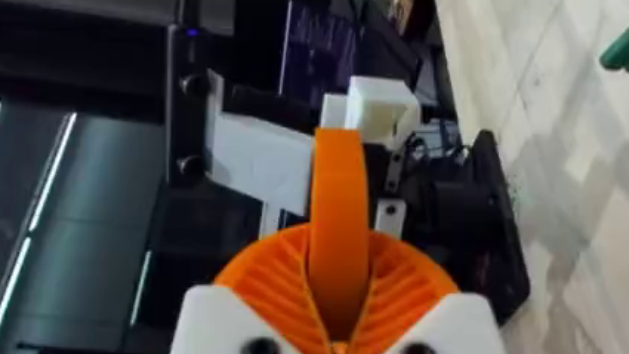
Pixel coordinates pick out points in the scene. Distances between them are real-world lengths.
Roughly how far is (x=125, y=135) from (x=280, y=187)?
2987 mm

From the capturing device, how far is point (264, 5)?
6.461ft

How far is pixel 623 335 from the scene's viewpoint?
1.054ft

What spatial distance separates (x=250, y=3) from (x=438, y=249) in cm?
162.8

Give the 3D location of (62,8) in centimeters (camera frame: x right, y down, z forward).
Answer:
(-130.8, -87.6, 289.4)

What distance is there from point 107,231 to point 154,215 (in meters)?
0.25

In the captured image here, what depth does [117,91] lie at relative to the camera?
10.058 feet

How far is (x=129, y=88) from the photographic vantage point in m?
3.09

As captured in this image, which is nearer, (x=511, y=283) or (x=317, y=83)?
(x=511, y=283)

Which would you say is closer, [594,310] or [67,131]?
[594,310]

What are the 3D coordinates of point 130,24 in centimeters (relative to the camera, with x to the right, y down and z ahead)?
(-103.3, -85.7, 312.2)

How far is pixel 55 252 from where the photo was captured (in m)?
2.79

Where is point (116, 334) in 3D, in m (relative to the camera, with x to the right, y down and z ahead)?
(-0.974, 0.774, 2.653)

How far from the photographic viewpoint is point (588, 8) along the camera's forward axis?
16.45 inches

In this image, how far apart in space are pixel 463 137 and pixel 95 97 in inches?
112.28

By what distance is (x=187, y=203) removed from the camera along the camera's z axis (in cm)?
304.6

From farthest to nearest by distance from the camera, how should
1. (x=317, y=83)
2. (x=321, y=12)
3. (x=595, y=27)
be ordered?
1. (x=317, y=83)
2. (x=321, y=12)
3. (x=595, y=27)

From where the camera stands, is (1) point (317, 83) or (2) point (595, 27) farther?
(1) point (317, 83)

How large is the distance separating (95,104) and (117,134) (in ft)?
0.65

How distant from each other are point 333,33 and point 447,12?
0.48 meters

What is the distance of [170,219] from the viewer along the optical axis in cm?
298.7

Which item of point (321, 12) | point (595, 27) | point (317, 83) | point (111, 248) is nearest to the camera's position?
point (595, 27)

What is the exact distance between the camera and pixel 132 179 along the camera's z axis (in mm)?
3056
